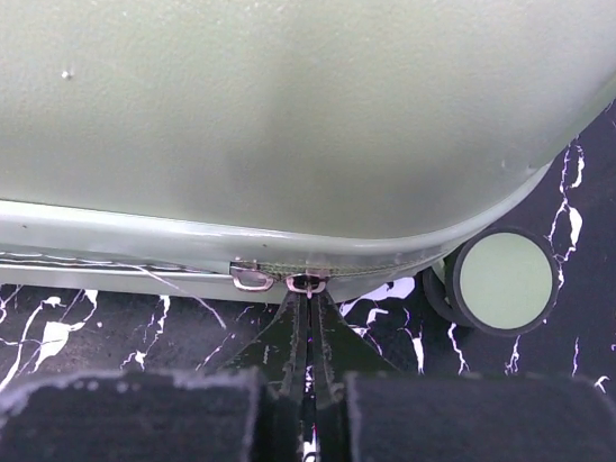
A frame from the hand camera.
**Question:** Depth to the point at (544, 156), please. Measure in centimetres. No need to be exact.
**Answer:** Around 9 cm.

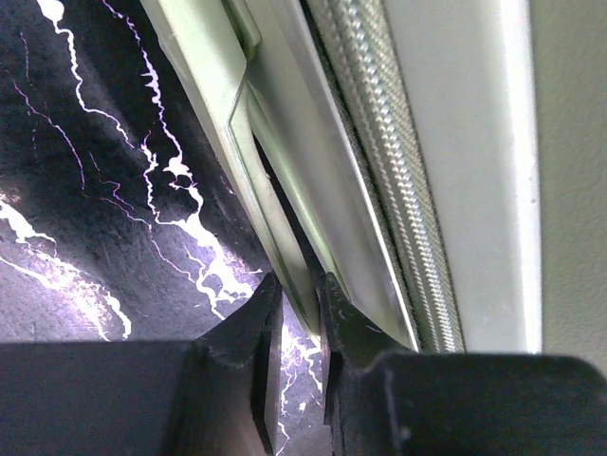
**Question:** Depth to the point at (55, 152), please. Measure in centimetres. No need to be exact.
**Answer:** Around 14 cm.

